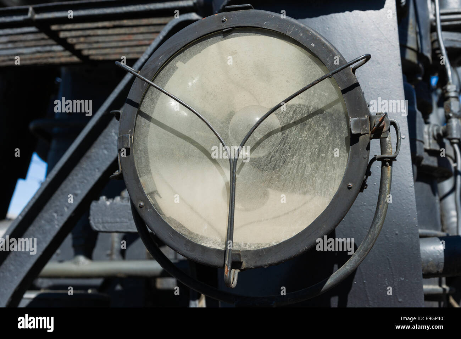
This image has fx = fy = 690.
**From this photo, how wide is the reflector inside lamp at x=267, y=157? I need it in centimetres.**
About 29.5 centimetres.

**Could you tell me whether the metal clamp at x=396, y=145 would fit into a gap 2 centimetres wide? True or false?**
False.

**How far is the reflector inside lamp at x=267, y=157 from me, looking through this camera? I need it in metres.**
About 0.952 metres.

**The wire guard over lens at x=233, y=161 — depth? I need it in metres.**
About 0.930 metres.

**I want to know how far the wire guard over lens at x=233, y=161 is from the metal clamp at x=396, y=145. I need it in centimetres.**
About 22.1 centimetres.

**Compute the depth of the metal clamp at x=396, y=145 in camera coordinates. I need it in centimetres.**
About 93.3 centimetres.

